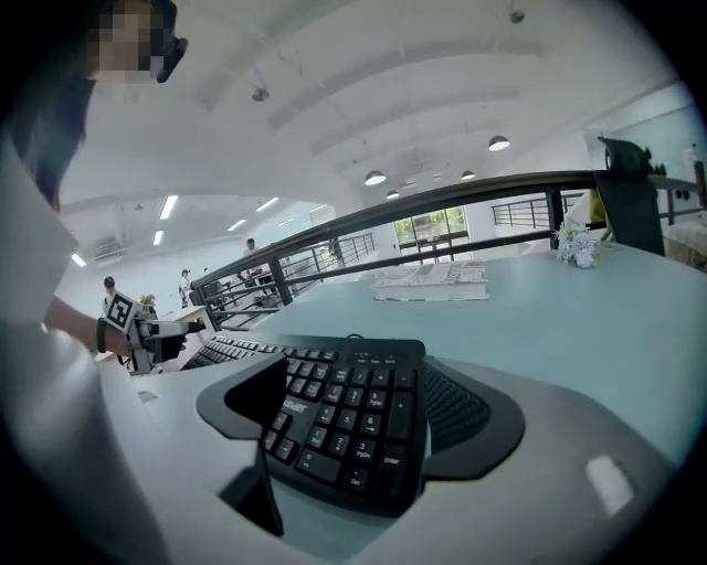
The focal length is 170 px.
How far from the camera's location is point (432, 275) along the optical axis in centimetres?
36.0

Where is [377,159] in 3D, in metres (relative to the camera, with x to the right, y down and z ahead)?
(0.676, -3.553, 4.464)

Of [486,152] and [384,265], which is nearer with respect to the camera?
[384,265]

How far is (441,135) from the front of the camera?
3387 millimetres

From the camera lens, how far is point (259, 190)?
2511mm

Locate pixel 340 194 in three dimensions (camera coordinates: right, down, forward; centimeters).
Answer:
(-45.7, -261.0, 504.0)

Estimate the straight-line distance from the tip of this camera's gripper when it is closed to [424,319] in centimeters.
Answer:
21.5

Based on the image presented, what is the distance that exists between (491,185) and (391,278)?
1.619 feet

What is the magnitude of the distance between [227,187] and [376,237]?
5533 millimetres

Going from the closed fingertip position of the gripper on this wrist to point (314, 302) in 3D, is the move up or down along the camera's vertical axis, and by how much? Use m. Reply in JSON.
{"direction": "down", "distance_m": 0.036}

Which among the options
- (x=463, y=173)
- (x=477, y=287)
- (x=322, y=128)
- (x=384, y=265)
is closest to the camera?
(x=477, y=287)

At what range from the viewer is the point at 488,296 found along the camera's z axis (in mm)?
264

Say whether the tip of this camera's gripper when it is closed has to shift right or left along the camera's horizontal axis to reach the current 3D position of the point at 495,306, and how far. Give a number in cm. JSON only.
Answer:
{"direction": "right", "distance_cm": 24.8}

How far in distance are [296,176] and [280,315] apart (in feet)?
12.49

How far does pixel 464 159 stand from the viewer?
4.25 meters

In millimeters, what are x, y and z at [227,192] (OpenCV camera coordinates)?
(-1916, -1249, 1984)

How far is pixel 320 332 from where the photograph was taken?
345 mm

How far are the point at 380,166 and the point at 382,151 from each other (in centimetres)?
70.2

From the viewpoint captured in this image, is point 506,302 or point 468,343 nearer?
point 468,343

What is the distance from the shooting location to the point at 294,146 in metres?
3.07

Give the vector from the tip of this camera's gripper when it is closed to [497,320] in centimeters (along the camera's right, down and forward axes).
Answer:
(22.5, 1.6, 9.9)

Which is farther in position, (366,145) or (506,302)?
(366,145)

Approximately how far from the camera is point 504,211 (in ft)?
14.02

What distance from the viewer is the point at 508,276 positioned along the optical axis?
11.91 inches

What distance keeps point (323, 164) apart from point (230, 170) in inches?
109.56

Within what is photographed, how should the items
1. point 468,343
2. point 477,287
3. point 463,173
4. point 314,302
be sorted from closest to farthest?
point 468,343 → point 477,287 → point 314,302 → point 463,173

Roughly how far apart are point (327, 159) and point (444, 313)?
5.12m
